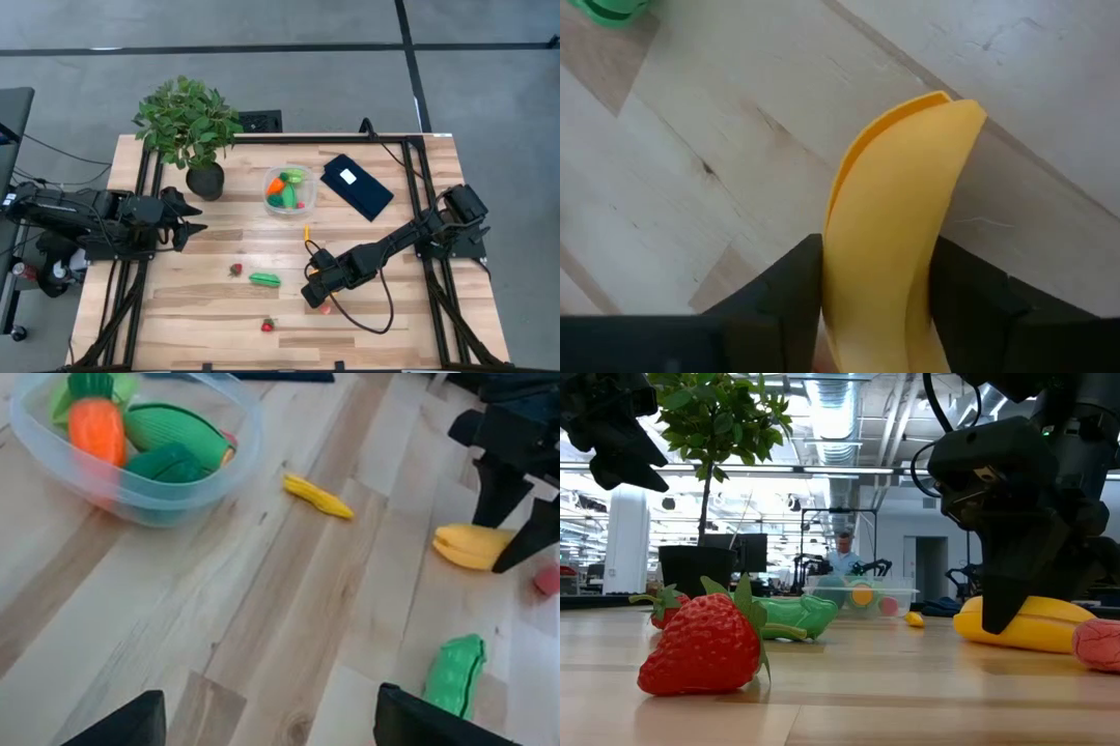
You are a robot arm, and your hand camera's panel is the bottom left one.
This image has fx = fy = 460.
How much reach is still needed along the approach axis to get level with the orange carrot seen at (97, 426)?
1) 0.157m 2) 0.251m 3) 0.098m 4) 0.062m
2)
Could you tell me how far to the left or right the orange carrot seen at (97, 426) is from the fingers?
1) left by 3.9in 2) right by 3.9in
1)
